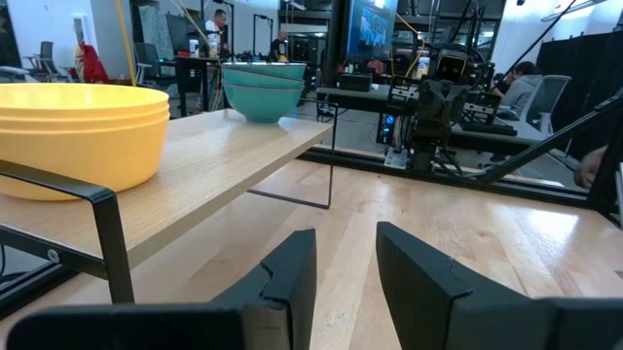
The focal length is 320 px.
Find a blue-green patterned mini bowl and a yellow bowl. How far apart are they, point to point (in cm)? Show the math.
Blue-green patterned mini bowl: at (263, 103), depth ≈ 43.7 cm
Yellow bowl: at (109, 157), depth ≈ 20.2 cm
Gap in the image plane ≈ 10.9 cm
Depth gap = 43.7 - 20.2 = 23.5 cm
Distance = √(gap in the image plane² + depth gap²) = √(10.9² + 23.5²) = 25.9 cm
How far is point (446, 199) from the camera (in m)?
0.671
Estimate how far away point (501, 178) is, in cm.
77.0
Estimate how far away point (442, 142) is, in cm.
71.8
